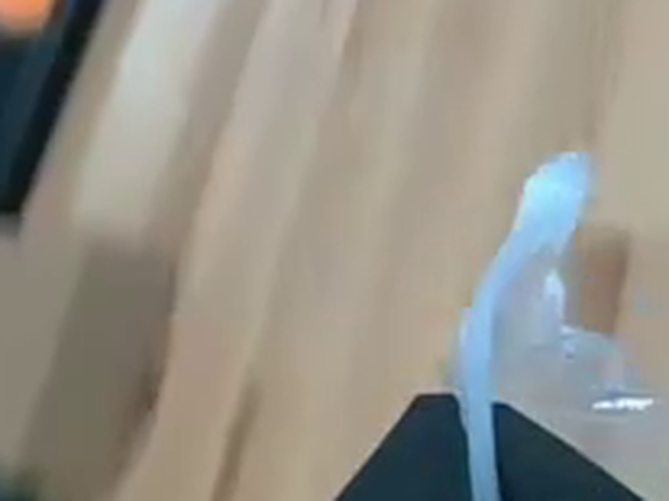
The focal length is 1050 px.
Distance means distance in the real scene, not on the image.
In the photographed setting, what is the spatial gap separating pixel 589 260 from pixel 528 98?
0.077 m

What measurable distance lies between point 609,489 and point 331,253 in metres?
0.346

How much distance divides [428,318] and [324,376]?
0.047 meters

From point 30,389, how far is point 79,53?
0.240 m

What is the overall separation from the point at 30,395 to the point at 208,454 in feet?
0.240

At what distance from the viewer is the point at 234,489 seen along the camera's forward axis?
40.3cm

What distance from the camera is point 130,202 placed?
51.4 centimetres

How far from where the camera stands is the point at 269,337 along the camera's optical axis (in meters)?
0.426

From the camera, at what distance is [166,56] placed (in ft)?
1.792

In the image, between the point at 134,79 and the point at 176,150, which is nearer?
the point at 176,150

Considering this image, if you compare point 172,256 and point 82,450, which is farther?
point 172,256

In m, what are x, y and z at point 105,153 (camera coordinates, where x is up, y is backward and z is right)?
(0.049, -0.542, -0.116)

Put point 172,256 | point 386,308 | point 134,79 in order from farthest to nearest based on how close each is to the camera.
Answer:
point 134,79, point 172,256, point 386,308

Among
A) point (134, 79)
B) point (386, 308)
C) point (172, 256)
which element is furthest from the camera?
point (134, 79)

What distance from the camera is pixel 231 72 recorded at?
0.512m

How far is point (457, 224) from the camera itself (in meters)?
0.397

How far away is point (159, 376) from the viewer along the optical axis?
0.451 m

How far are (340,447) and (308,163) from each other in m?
0.132

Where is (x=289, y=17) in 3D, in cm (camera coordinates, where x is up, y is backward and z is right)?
(11.1, -50.6, -2.1)

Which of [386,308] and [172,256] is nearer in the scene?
[386,308]

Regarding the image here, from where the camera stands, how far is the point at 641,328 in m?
0.336

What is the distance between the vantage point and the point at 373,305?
15.84 inches

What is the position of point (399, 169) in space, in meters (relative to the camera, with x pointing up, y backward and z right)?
(0.032, -0.424, 0.027)
